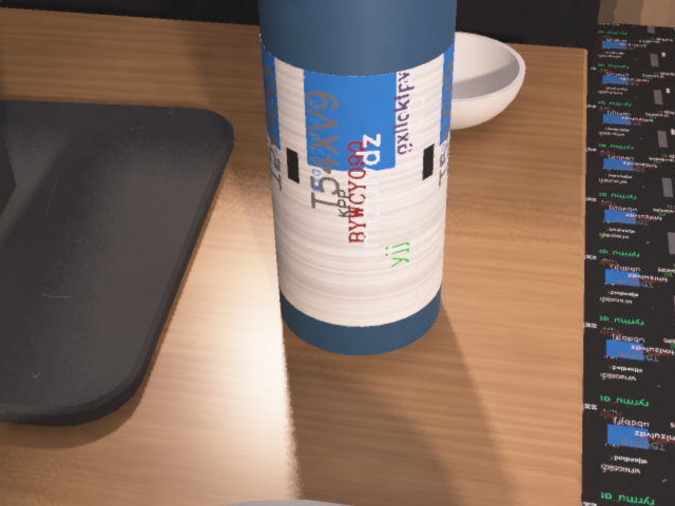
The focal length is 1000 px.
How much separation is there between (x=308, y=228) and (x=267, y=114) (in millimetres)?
42

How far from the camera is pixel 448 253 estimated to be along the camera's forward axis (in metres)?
0.44

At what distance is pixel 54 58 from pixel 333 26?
339 millimetres

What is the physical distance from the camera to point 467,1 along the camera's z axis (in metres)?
0.70

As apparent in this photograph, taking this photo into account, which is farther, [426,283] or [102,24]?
[102,24]

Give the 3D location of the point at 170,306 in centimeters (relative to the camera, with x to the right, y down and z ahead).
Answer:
(-6.8, 2.2, 40.6)

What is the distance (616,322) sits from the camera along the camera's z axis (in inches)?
69.03

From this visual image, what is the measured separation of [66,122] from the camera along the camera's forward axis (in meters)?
0.51

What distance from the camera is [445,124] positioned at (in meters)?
0.35

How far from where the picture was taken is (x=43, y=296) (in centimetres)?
40.2

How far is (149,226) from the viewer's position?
0.44 m

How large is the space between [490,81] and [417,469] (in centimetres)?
26.6

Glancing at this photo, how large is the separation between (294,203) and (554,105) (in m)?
0.23

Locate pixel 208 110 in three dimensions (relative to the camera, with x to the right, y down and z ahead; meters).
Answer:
(-0.067, -0.074, 0.522)

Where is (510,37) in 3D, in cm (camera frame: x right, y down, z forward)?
(12.4, -15.4, 71.2)

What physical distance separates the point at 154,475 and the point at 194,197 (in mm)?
154

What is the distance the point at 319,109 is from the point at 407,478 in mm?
127

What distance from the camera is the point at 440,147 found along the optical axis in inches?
13.67

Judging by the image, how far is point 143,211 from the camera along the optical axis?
1.472 ft
